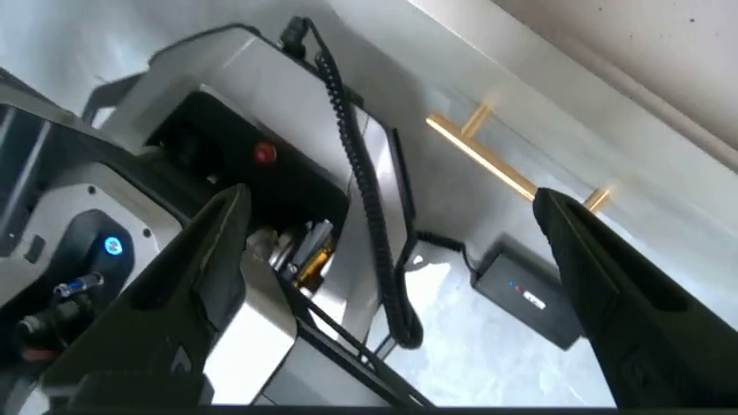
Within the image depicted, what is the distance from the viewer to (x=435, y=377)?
2.615 ft

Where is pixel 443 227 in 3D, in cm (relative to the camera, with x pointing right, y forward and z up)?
(14.9, 72.3, -4.2)

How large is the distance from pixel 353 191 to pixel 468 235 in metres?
0.311

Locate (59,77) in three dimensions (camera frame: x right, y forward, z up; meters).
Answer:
(-0.714, 0.891, 0.299)

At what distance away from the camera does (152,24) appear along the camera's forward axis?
79.6cm

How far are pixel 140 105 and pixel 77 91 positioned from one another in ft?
1.671

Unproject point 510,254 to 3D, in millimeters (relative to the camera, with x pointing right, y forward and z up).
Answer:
(263, 687, -88)

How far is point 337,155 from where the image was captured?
19.81 inches

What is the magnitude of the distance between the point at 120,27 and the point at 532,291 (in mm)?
1001

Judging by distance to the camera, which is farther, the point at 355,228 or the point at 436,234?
the point at 436,234

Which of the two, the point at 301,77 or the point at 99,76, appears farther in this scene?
the point at 99,76

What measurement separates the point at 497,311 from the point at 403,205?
1.216 feet

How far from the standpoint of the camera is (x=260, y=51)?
0.504 m

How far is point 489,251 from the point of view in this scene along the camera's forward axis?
2.317 ft

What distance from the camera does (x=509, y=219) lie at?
0.675 metres

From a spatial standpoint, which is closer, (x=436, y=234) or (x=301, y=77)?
(x=301, y=77)

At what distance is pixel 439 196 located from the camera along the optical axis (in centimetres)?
70.3

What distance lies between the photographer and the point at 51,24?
2.819ft

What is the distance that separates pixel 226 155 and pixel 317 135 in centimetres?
14.3

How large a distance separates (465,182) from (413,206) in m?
0.214

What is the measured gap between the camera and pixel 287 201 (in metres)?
0.543
